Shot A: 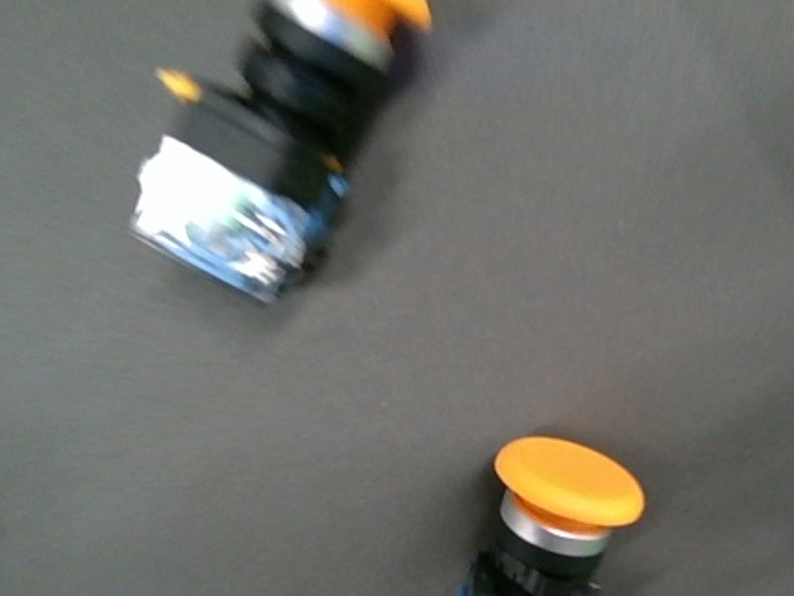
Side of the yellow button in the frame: right.
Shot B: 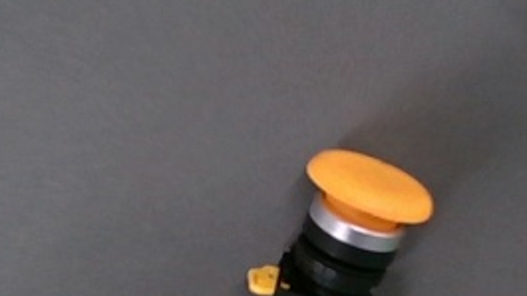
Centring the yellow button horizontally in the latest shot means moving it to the left.
